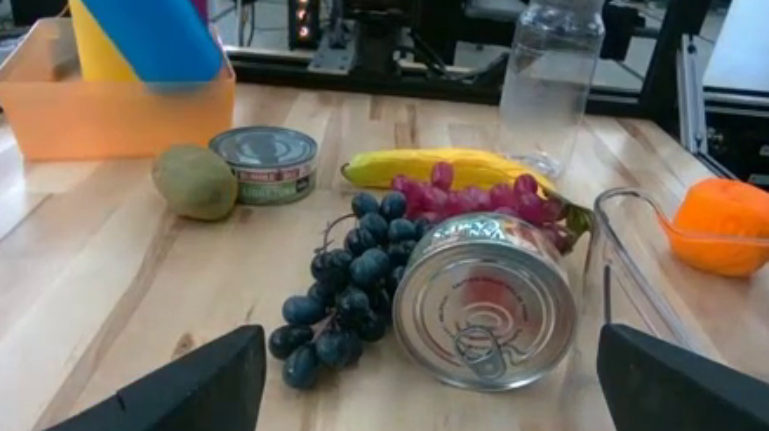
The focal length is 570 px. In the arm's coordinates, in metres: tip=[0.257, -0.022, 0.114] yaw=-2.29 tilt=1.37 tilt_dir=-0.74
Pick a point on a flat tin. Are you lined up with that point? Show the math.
Flat tin: pixel (263, 164)
Spot straight below the gripper: below the image
Error right in the image ≈ -0.091 m
Error up in the image ≈ 0.302 m
Image right, in the arm's axes = (cos(yaw), sin(yaw)) = (cos(-2.29), sin(-2.29)) = (-0.659, -0.752)
Image up, in the arm's axes = (-sin(yaw), cos(yaw)) = (0.752, -0.659)
Move = error right * image right + error up * image up = -0.091 * (-0.659, -0.752) + 0.302 * (0.752, -0.659) = (0.287, -0.131) m
Target = tip + move = (0.257, -0.022) + (0.287, -0.131) = (0.544, -0.153) m
Length of the move = sqrt(0.287^2 + (-0.131)^2) = 0.315 m
Lined up (within 0.02 m)? 0.315 >= 0.02, so no
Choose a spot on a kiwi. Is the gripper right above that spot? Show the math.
Kiwi: pixel (195, 185)
Spot straight below the gripper: below the image
Error right in the image ≈ -0.129 m
Error up in the image ≈ 0.264 m
Image right, in the arm's axes = (cos(yaw), sin(yaw)) = (cos(-2.29), sin(-2.29)) = (-0.659, -0.752)
Image up, in the arm's axes = (-sin(yaw), cos(yaw)) = (0.752, -0.659)
Move = error right * image right + error up * image up = -0.129 * (-0.659, -0.752) + 0.264 * (0.752, -0.659) = (0.284, -0.077) m
Target = tip + move = (0.257, -0.022) + (0.284, -0.077) = (0.541, -0.099) m
Length of the move = sqrt(0.284^2 + (-0.077)^2) = 0.294 m
Lined up (within 0.02 m)? 0.294 >= 0.02, so no
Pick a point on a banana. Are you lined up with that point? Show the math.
Banana: pixel (427, 162)
Spot straight below the gripper: below the image
Error right in the image ≈ 0.034 m
Error up in the image ≈ 0.345 m
Image right, in the arm's axes = (cos(yaw), sin(yaw)) = (cos(-2.29), sin(-2.29)) = (-0.659, -0.752)
Image up, in the arm's axes = (-sin(yaw), cos(yaw)) = (0.752, -0.659)
Move = error right * image right + error up * image up = 0.034 * (-0.659, -0.752) + 0.345 * (0.752, -0.659) = (0.237, -0.253) m
Target = tip + move = (0.257, -0.022) + (0.237, -0.253) = (0.494, -0.275) m
Length of the move = sqrt(0.237^2 + (-0.253)^2) = 0.347 m
Lined up (within 0.02 m)? 0.347 >= 0.02, so no
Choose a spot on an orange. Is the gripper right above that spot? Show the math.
Orange: pixel (729, 226)
Spot straight below the gripper: below the image
Error right in the image ≈ 0.236 m
Error up in the image ≈ 0.252 m
Image right, in the arm's axes = (cos(yaw), sin(yaw)) = (cos(-2.29), sin(-2.29)) = (-0.659, -0.752)
Image up, in the arm's axes = (-sin(yaw), cos(yaw)) = (0.752, -0.659)
Move = error right * image right + error up * image up = 0.236 * (-0.659, -0.752) + 0.252 * (0.752, -0.659) = (0.034, -0.344) m
Target = tip + move = (0.257, -0.022) + (0.034, -0.344) = (0.291, -0.366) m
Length of the move = sqrt(0.034^2 + (-0.344)^2) = 0.346 m
Lined up (within 0.02 m)? 0.346 >= 0.02, so no
